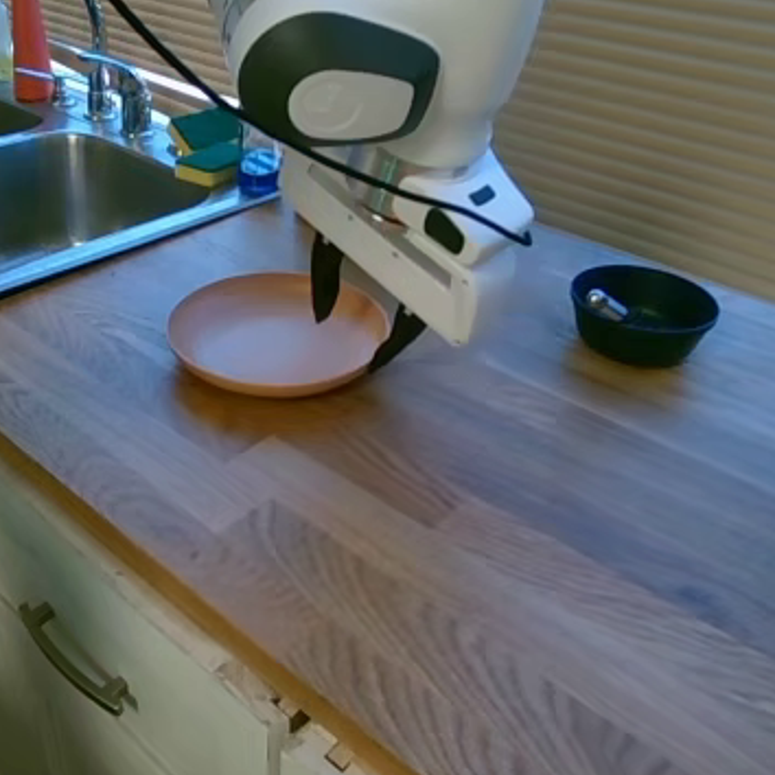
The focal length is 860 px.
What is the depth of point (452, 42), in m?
0.46
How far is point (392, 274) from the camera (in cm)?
61.1
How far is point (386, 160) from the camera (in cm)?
53.1
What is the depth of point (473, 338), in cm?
57.8
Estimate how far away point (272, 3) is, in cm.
44.6
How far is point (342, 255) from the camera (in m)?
0.67
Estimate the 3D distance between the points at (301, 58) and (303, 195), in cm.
21.3
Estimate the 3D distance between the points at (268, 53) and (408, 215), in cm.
15.2
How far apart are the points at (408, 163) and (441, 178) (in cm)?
2.3
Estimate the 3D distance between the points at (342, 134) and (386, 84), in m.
0.04
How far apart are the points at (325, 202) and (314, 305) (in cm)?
10.7
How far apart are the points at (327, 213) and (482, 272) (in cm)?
13.9
